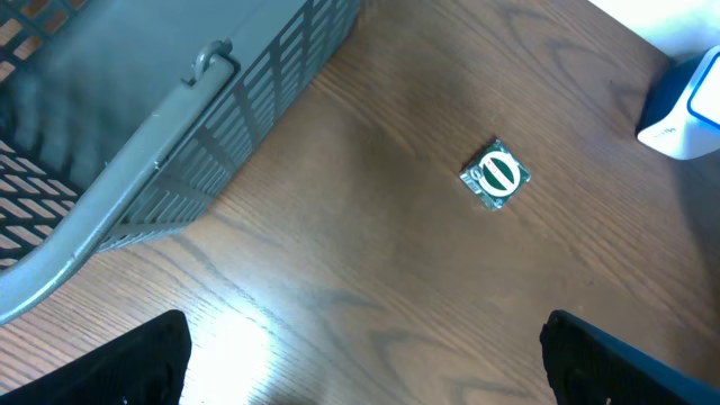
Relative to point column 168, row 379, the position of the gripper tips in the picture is higher.
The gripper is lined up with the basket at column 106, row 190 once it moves 11.2 centimetres left and 0.7 centimetres up.
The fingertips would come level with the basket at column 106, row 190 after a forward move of 7.5 centimetres.
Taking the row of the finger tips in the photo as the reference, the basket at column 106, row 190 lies above it.
